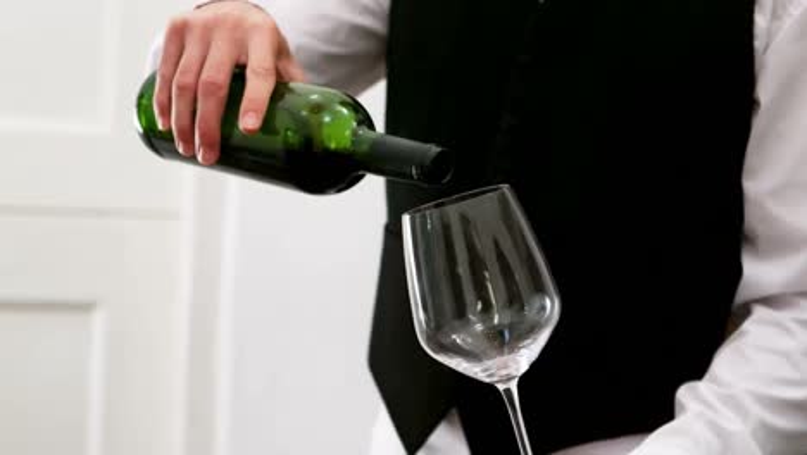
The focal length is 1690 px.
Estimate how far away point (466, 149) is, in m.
1.683
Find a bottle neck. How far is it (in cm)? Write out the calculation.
Position in the image: (402, 157)
Edge pixels: (356, 147), (452, 169)
Apparent span = sqrt((452 - 356)**2 + (169 - 147)**2) = 98 px
True span ~ 8.0 cm
Distance = focal length * true span / apparent span = 1690 * 8.0 / 98 = 138.0 cm
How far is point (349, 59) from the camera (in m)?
1.853
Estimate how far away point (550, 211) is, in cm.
163.4
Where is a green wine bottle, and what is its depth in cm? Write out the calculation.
Position in the image: (306, 142)
Edge pixels: (137, 118), (450, 162)
Apparent span = sqrt((450 - 137)**2 + (162 - 118)**2) = 316 px
True span ~ 28.4 cm
Distance = focal length * true span / apparent span = 1690 * 28.4 / 316 = 151.9 cm
